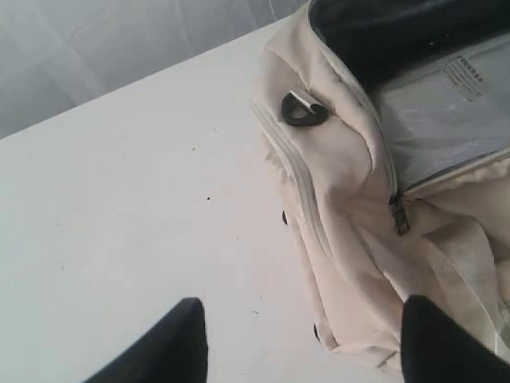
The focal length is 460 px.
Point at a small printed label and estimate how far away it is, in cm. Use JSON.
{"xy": [464, 76], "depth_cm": 45.0}
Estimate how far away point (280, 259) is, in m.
0.48
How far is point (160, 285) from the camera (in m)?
0.50
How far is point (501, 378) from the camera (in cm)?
7.9
